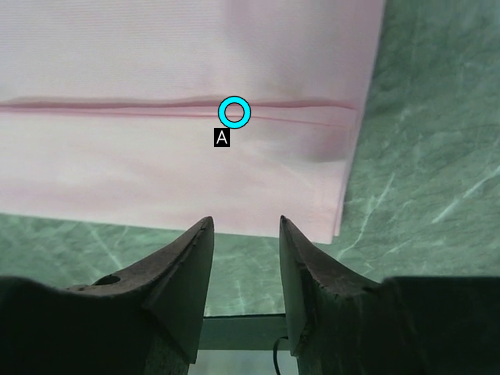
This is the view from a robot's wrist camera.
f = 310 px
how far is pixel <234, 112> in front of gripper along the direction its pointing 5.3 cm
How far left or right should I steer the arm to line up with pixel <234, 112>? 0.6 cm to the left
